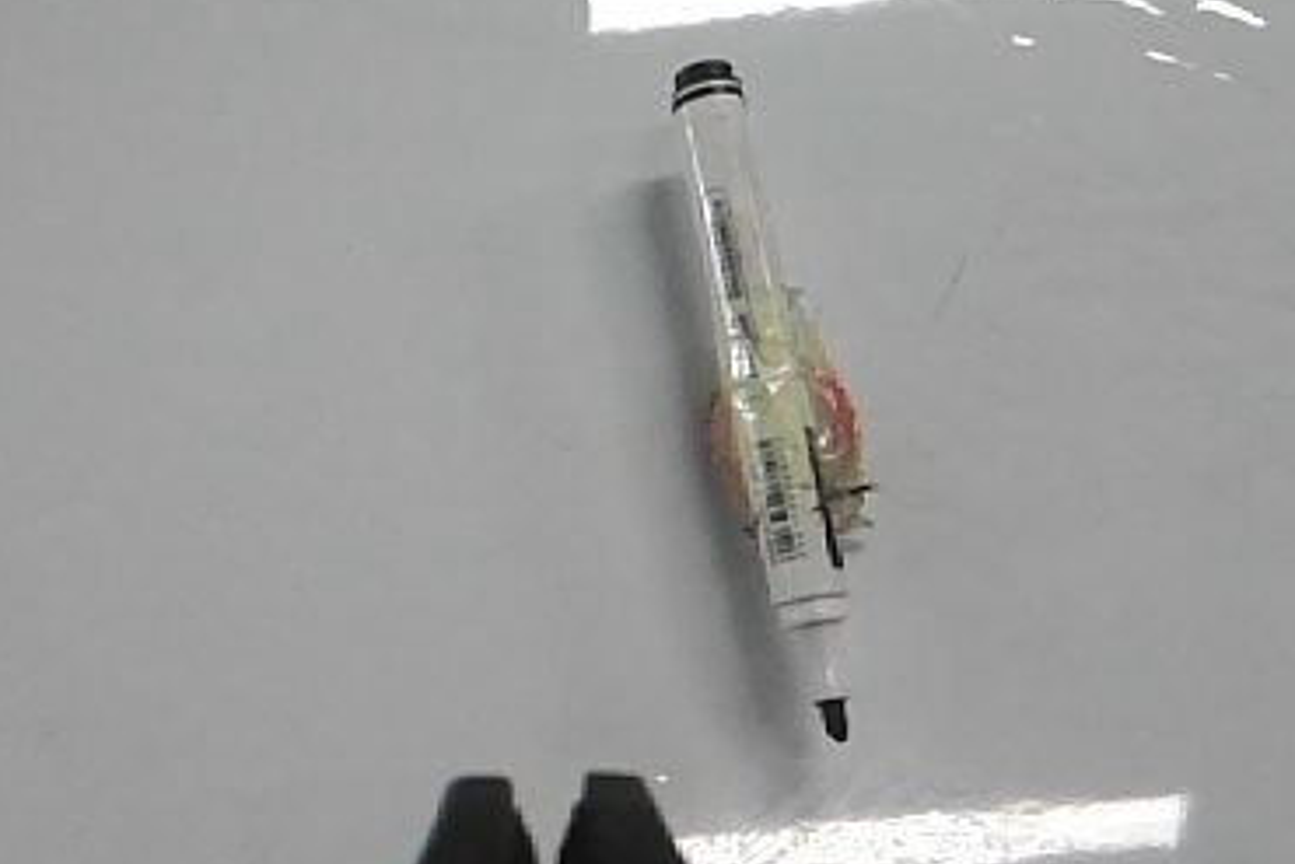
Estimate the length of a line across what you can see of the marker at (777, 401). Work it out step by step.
Actual span ≈ 11.3 cm
Edge pixels: (676, 80), (846, 617)
Apparent span = √((846 − 676)² + (617 − 80)²) = 563 px
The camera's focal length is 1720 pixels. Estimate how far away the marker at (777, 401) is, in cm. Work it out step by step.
Distance = focal length × actual span ÷ apparent span = 1720 × 11.3 ÷ 563 = 34.5 cm
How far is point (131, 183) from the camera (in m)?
0.371
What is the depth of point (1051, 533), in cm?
35.2
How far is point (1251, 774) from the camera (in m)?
0.339
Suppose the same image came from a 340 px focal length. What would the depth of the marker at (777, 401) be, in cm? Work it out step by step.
Distance = focal length × actual span ÷ apparent span = 340 × 11.3 ÷ 563 = 6.8 cm
